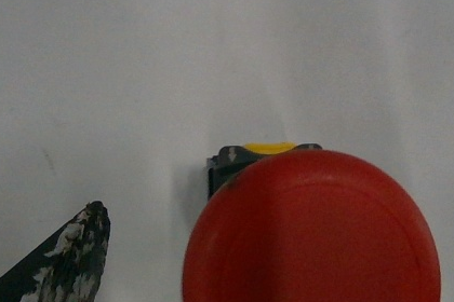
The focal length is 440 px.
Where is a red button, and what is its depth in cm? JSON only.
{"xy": [311, 268], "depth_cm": 6.7}
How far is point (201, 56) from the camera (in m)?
0.145
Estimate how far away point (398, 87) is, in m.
0.154
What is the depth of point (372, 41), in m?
0.155
